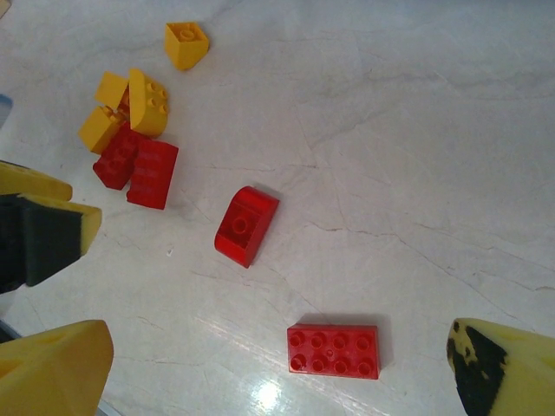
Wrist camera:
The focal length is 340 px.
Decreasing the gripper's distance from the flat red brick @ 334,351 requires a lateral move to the right.
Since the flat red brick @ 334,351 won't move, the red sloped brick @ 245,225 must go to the right in the image to meet it.
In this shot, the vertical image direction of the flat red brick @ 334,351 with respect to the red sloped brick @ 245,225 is down.
